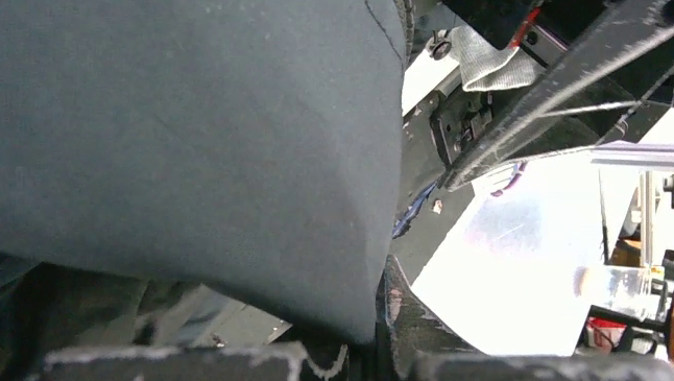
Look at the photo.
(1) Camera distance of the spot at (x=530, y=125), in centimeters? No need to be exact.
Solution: 15 cm
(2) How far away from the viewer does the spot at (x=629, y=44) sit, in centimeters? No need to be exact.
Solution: 13 cm
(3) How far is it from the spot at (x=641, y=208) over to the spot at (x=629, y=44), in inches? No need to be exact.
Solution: 49 in
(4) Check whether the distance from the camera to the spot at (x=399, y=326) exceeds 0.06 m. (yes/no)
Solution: yes
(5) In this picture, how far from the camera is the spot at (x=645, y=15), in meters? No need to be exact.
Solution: 0.12 m
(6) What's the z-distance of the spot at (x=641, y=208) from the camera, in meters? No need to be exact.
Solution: 1.13 m
